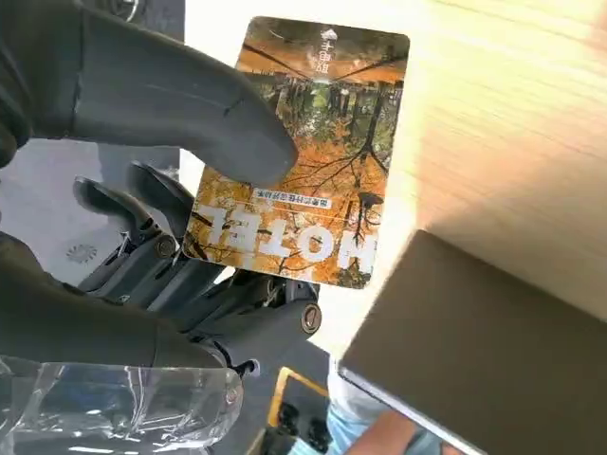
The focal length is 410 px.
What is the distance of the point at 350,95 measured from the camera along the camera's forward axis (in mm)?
125

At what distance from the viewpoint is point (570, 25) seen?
0.25 m

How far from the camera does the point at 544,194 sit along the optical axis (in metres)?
0.31

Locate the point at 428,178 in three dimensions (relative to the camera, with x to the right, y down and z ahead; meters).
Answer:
(0.104, -0.041, 0.351)

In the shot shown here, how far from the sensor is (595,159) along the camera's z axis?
284 mm

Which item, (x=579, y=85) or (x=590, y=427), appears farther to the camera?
(x=579, y=85)

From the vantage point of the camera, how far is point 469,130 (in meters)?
0.31

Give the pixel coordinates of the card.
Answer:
[303, 152]

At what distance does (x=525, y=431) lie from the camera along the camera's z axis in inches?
6.47

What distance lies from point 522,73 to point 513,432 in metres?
0.22

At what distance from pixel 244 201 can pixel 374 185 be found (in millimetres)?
38

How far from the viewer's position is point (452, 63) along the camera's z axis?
294 millimetres

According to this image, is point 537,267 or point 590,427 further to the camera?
point 537,267

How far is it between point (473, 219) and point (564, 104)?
0.361 ft

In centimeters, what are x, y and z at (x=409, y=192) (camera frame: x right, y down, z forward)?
(9.3, -3.0, 36.7)

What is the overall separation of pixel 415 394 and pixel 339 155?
0.323ft

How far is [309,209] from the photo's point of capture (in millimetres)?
120

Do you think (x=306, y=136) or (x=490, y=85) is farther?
(x=490, y=85)
